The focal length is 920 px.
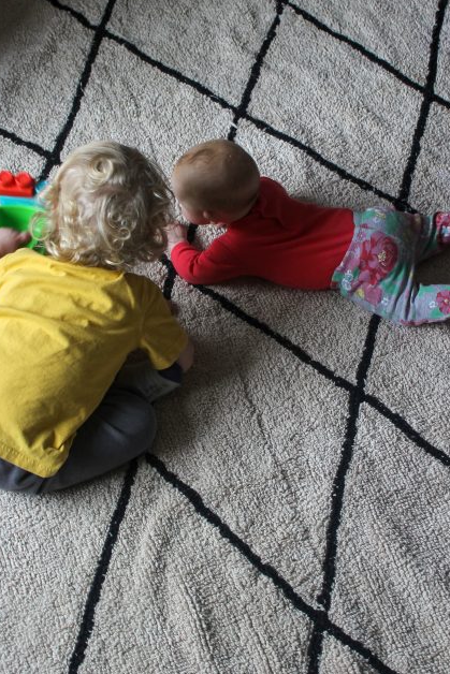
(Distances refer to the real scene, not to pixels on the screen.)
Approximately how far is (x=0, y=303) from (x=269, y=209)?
14.2 inches

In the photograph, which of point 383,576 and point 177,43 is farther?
point 177,43

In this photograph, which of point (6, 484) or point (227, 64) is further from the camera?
point (227, 64)

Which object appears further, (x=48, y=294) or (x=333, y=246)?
(x=333, y=246)

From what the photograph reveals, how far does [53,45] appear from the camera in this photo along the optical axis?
1.47 meters

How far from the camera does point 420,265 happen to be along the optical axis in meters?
1.28

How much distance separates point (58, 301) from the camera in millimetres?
1021

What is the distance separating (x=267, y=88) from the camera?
56.2 inches

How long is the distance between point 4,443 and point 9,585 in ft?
0.53

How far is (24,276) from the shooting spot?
1047mm

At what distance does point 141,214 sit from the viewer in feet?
3.34

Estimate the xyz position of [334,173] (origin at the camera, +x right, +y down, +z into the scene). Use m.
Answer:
(0.16, -0.24, 1.36)

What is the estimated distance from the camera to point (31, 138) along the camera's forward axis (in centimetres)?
137

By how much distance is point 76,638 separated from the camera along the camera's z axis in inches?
39.7

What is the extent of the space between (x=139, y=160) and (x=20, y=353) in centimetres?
25

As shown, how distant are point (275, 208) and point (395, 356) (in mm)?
248

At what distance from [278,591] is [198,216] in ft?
1.55

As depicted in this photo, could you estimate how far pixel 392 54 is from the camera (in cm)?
148

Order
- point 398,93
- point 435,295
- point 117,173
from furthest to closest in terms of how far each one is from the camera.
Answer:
point 398,93 → point 435,295 → point 117,173

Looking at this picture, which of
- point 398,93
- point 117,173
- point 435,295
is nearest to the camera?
point 117,173

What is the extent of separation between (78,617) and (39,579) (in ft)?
0.21

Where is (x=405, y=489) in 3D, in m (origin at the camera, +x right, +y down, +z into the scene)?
(0.22, 0.18, 1.11)

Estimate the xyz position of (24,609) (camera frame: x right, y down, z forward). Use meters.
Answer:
(-0.22, 0.30, 1.03)
